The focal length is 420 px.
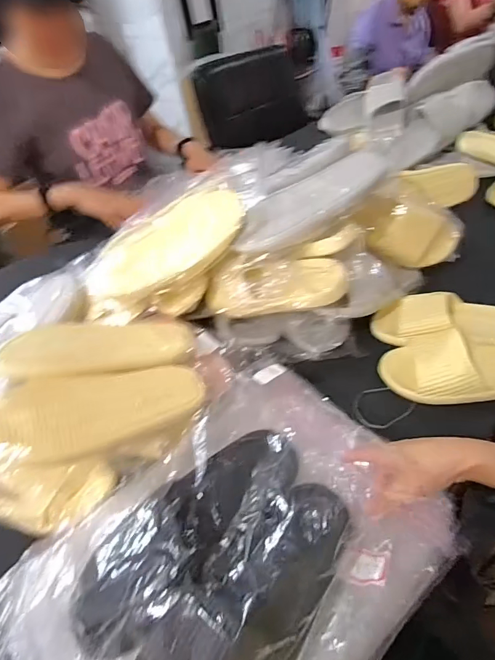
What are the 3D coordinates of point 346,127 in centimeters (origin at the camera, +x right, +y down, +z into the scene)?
(29.4, -59.9, 119.8)

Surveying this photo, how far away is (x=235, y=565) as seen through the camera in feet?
1.238

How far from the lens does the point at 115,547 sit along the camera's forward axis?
1.359 ft

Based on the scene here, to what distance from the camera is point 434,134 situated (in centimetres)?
102.1

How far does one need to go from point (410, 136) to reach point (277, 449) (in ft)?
3.268

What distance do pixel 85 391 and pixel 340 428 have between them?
1.050 feet

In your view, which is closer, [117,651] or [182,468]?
[117,651]

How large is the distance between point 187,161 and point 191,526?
1.123 meters

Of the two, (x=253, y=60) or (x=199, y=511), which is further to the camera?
(x=253, y=60)

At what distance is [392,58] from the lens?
72.64 inches

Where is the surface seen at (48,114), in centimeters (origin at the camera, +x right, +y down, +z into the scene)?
(-49.5, -54.3, 109.8)

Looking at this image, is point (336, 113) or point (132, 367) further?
point (336, 113)

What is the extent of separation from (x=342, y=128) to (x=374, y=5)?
100.1 cm

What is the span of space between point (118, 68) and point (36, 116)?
9.84 inches

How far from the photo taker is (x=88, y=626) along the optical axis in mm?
397

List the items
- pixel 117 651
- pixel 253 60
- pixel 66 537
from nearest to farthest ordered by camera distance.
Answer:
pixel 117 651, pixel 66 537, pixel 253 60

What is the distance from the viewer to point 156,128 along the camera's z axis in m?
1.352

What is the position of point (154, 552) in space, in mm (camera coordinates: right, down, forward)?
(-82, 201, 401)

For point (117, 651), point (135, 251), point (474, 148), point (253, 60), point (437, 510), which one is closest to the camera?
point (117, 651)

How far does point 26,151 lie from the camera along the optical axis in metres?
1.047

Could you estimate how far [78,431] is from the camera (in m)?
0.506

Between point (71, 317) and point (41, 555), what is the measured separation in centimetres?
36.1

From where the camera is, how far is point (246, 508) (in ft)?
1.350
